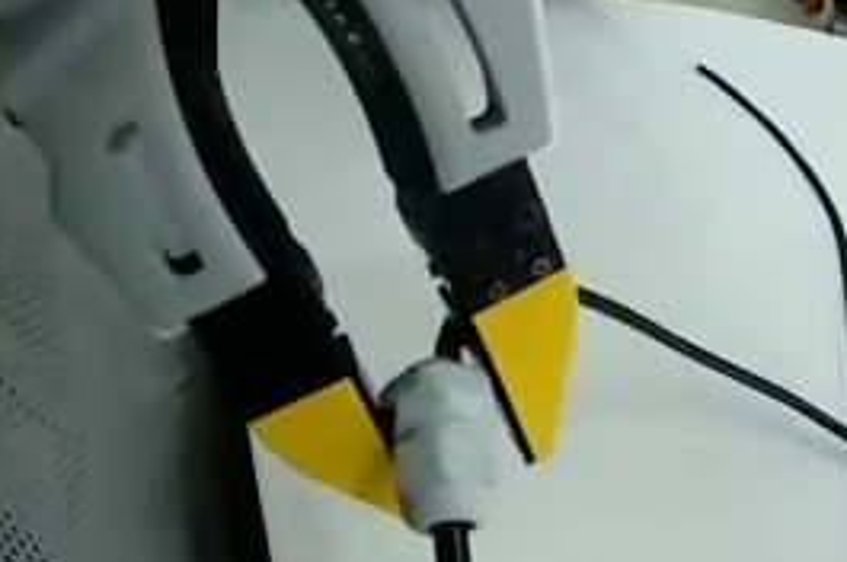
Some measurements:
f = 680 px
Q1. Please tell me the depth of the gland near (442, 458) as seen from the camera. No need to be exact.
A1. Somewhere near 12 cm.

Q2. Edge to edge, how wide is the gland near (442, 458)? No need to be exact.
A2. Just about 2 cm.

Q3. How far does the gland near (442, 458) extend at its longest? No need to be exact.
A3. It's 3 cm long.

